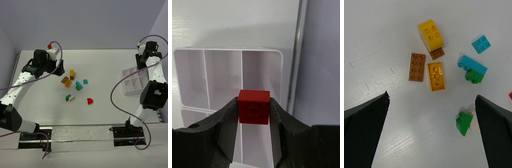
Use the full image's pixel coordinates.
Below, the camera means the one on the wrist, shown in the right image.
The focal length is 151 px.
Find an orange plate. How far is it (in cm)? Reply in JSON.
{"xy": [436, 75], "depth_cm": 34.5}
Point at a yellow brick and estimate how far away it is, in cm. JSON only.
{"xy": [431, 35], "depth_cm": 31.0}
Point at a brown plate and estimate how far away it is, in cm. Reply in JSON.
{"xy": [416, 67], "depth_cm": 34.3}
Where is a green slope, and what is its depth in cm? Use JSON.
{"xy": [463, 121], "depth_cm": 33.4}
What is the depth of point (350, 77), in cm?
32.8
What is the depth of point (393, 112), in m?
0.340
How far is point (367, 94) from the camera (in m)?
0.332
